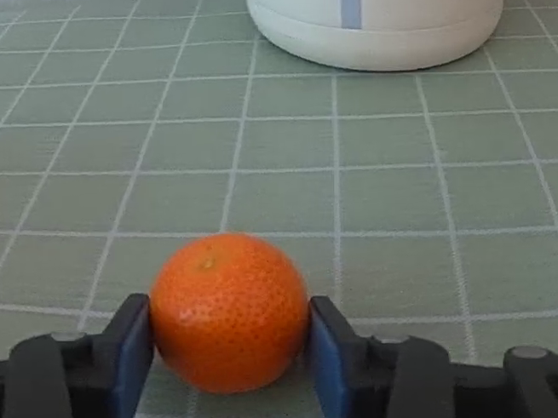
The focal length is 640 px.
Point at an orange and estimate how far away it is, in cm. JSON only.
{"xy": [227, 302], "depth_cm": 11.9}
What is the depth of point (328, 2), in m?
0.25
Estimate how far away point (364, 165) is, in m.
0.22
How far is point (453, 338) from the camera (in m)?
0.16
